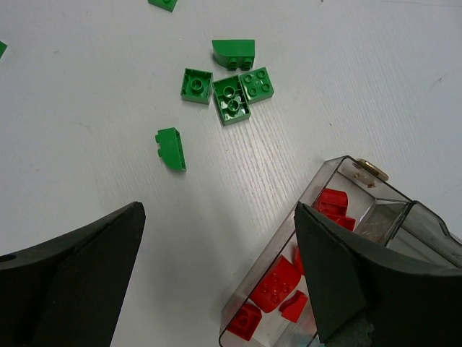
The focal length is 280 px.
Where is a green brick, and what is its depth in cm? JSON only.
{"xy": [255, 82], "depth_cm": 32.1}
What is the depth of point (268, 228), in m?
0.337
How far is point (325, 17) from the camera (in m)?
0.343
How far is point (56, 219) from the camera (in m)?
0.335
